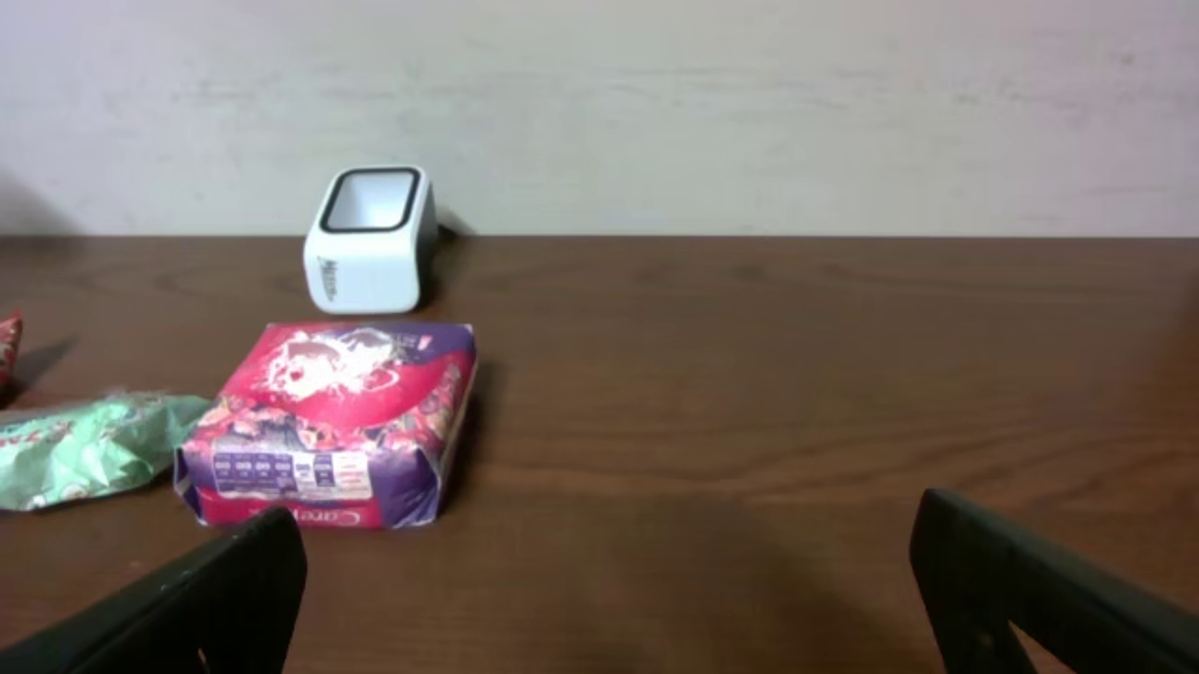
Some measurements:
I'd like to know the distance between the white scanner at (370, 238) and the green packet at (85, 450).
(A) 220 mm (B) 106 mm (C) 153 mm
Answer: A
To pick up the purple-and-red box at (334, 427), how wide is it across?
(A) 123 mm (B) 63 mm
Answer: A
